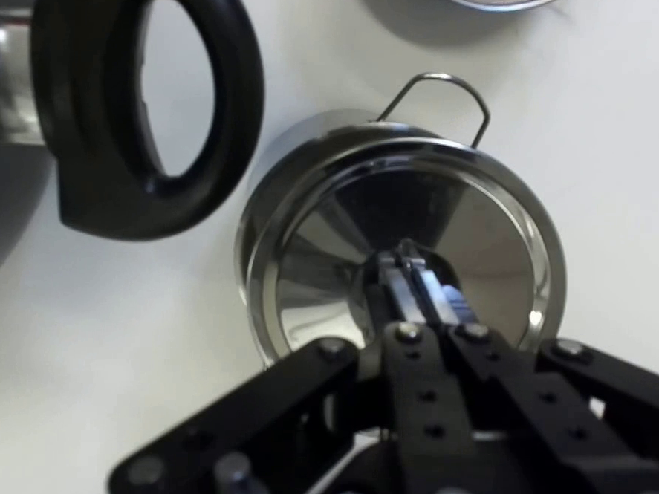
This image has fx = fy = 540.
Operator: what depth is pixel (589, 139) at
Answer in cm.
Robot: 25.5 centimetres
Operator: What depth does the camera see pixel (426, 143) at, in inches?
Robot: 7.2 inches
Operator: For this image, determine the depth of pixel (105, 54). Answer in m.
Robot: 0.126 metres
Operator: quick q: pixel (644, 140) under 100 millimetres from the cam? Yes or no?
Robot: no
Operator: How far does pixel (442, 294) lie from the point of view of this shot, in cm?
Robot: 15.2 centimetres
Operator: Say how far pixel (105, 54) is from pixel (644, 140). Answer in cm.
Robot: 23.7 centimetres
